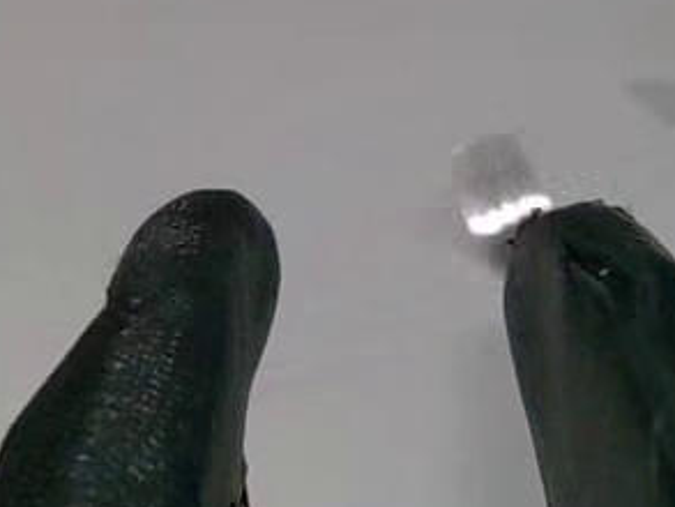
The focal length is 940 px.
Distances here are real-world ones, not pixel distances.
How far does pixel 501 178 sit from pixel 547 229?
204 millimetres

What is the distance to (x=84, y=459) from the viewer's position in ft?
0.206

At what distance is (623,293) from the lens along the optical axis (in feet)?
0.258

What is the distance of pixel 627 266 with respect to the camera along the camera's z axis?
0.081 m

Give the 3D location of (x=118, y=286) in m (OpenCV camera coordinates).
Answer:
(-0.019, 0.003, 0.080)

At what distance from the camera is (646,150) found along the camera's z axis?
30.5 cm

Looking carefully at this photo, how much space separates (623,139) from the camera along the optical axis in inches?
12.22

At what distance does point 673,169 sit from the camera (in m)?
0.296

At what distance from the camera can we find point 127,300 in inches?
3.02

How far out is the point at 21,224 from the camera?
291 millimetres

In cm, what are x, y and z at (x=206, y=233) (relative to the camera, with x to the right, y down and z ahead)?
(-1.2, -0.2, 8.5)

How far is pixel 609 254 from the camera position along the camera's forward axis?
0.083 meters

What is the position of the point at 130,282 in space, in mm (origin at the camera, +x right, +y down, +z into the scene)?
(-18, 2, 79)
